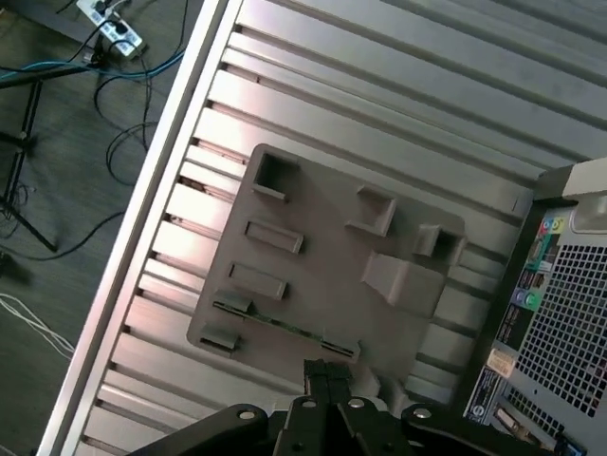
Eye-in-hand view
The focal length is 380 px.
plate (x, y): (322, 247)
